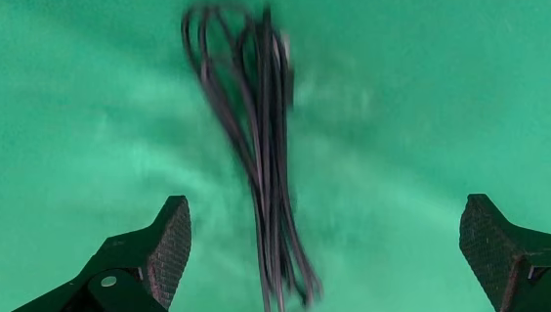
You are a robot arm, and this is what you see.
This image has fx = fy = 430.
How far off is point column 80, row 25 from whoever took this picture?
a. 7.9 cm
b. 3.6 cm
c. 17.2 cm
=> c
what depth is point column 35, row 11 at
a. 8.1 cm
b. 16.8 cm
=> b
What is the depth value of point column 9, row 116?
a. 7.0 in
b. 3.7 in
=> a
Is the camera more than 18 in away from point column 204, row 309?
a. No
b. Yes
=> a
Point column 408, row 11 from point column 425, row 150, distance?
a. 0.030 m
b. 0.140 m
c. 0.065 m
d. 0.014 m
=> c
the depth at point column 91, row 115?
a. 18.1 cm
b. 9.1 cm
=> a
